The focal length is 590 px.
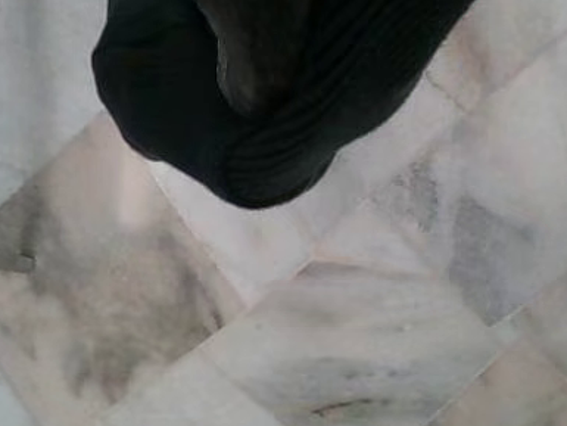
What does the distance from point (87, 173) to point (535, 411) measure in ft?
2.308

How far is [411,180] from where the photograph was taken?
71.9cm

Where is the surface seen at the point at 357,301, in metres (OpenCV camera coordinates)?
(0.097, 0.114, 0.783)

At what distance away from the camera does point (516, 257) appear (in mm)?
766

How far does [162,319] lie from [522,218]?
0.478 meters

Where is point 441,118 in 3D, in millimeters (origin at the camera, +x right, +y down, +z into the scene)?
(186, -112, 690)

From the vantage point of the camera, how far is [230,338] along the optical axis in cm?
79.9

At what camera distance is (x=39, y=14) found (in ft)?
2.047

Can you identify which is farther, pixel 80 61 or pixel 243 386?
pixel 243 386

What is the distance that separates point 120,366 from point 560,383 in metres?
0.614

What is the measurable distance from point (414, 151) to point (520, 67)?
0.502 feet

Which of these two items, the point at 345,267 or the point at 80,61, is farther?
the point at 345,267

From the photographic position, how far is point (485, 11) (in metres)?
0.644

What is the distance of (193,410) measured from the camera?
0.844 meters

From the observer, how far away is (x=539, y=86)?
679 mm

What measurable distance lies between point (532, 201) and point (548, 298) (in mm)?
146

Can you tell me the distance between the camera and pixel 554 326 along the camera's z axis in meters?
0.811

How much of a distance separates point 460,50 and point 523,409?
0.528 metres

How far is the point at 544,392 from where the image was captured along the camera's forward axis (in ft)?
2.809

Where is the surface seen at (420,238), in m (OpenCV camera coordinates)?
(0.173, 0.030, 0.750)
